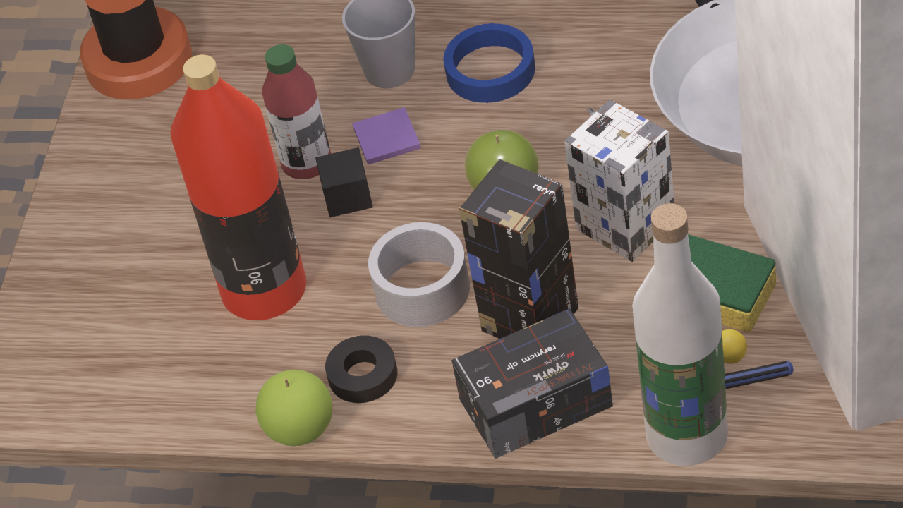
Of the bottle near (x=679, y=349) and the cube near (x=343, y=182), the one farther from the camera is the cube.
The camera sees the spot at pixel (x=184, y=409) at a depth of 2.2 m.
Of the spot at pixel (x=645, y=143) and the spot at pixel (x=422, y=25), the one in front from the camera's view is the spot at pixel (x=645, y=143).
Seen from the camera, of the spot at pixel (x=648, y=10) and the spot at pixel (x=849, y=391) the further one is the spot at pixel (x=648, y=10).
